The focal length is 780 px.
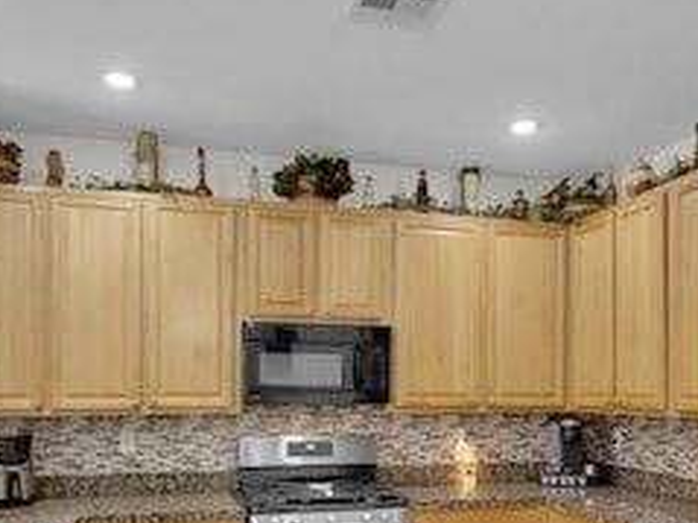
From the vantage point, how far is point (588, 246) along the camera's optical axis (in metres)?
3.95

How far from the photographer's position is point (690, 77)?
3.05 metres

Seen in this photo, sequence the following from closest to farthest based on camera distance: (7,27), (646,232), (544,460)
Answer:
(7,27), (646,232), (544,460)

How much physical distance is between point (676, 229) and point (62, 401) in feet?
9.04

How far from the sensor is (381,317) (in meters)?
3.89

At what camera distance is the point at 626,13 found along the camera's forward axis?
8.51ft

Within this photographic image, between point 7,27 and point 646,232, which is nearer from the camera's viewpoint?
point 7,27

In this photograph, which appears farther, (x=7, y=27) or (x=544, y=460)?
(x=544, y=460)

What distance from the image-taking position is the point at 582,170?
14.3 feet

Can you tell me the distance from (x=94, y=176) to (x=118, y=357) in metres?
0.92

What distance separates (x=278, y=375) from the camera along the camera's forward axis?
3747 mm

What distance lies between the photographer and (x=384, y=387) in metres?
3.85

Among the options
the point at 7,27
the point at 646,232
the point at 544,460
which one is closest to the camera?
the point at 7,27

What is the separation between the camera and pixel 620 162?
4.16 meters

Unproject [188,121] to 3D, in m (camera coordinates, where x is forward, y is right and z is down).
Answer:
(3.69, -0.70, -0.59)

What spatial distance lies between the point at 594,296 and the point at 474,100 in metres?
1.17

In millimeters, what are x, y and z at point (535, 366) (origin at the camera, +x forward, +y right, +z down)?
(4042, 996, 569)

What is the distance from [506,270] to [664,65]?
1.41 m

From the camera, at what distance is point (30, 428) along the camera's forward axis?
3717 millimetres

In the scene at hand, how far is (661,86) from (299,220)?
5.59 ft

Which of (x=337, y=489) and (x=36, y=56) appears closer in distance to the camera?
(x=36, y=56)

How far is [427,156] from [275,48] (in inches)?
55.3

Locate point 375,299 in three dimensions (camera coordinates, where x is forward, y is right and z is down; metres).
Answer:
(3.90, 0.14, 0.21)
